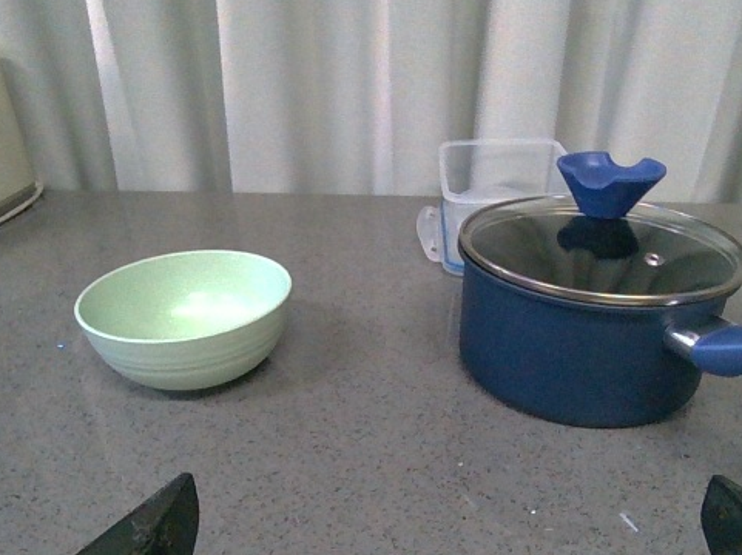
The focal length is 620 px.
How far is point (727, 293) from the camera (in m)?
0.32
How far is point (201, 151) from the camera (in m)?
0.78
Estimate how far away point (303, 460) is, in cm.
34.1
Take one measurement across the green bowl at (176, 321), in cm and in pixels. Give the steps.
Physical size ≈ 12.4 cm
Edges: (77, 319), (286, 319)
Size in pixels = 286 − 77 = 209 px
